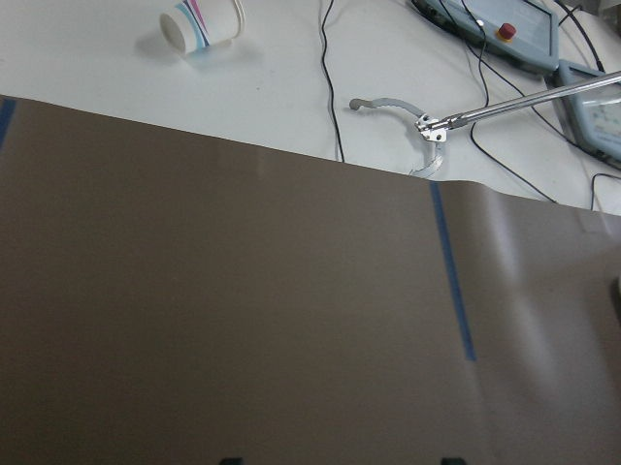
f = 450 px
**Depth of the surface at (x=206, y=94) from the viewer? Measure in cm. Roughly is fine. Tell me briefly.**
Looking through the camera, the surface at (x=206, y=94) is about 50 cm away.

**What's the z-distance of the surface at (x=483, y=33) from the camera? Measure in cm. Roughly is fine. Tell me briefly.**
Relative to the camera, the surface at (x=483, y=33) sits at a depth of 75 cm.

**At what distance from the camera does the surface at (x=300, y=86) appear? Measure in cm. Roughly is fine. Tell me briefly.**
Relative to the camera, the surface at (x=300, y=86) sits at a depth of 56 cm.

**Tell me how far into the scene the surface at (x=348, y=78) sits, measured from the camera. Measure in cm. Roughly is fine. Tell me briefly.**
From the viewpoint of this photo, the surface at (x=348, y=78) is 60 cm away.

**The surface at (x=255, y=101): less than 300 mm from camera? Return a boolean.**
False

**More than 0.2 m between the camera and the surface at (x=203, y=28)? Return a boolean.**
True

